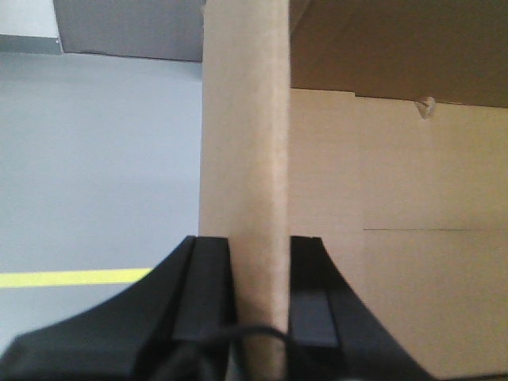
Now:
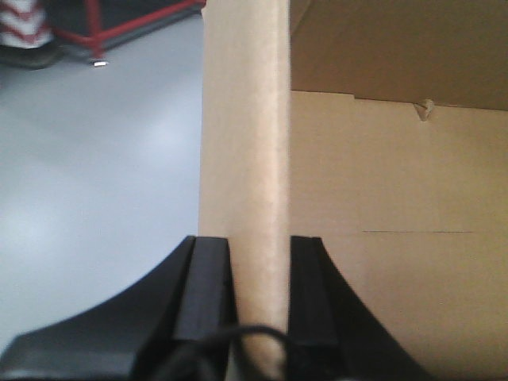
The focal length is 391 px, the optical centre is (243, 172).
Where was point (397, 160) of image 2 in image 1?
[403, 157]
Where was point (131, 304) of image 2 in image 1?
on the gripper
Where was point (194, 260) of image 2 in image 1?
on the gripper
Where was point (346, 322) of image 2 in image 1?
on the gripper
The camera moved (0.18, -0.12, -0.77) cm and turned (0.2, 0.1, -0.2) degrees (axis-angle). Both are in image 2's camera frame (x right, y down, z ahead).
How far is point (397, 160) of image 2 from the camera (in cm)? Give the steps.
Match in image 1: (403, 157)
Lens distortion: small
With the camera's turn undone = (403, 157) rotated by (-0.2, -0.1, 0.2) degrees = (402, 159)
Disparity in x = 402 - 397 = 5 px, too small to triangulate
Depth by eye ≈ 36.0 cm
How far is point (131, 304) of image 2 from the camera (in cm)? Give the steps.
Match in image 1: it moves with the camera, so can't triangulate
Depth by eye ≈ 7.7 cm
